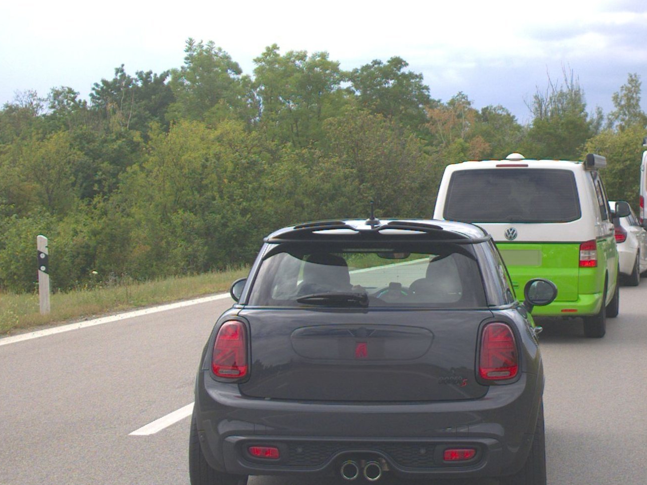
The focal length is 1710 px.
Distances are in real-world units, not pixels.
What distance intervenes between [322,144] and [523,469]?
54.1 metres

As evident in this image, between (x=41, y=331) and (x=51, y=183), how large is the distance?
31666 millimetres

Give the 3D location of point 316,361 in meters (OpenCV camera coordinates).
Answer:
(-0.03, 0.53, 7.71)

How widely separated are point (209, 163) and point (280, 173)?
7.75 m

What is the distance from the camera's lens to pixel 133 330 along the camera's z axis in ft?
65.3

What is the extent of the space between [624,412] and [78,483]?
457cm

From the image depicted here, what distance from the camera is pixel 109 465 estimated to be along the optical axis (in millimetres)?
10009

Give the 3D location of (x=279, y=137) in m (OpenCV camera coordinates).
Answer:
(-1.40, -3.28, 53.96)

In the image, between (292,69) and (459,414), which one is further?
(292,69)

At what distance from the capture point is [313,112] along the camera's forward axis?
201 feet

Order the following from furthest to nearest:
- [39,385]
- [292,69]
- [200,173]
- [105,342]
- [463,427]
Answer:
1. [292,69]
2. [200,173]
3. [105,342]
4. [39,385]
5. [463,427]

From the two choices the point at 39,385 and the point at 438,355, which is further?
the point at 39,385

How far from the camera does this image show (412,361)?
25.7 feet

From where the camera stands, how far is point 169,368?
15.6m

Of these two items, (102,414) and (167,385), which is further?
(167,385)

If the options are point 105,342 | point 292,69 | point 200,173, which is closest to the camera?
point 105,342

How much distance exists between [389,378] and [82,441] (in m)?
3.53

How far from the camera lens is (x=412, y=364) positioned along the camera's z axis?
7.94 meters

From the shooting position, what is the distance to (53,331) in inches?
778

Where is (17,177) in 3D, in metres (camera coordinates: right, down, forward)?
(-8.62, -1.81, 48.37)

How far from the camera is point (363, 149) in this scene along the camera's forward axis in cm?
5304

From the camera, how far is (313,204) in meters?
48.7

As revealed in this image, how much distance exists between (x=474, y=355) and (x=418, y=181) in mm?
44515
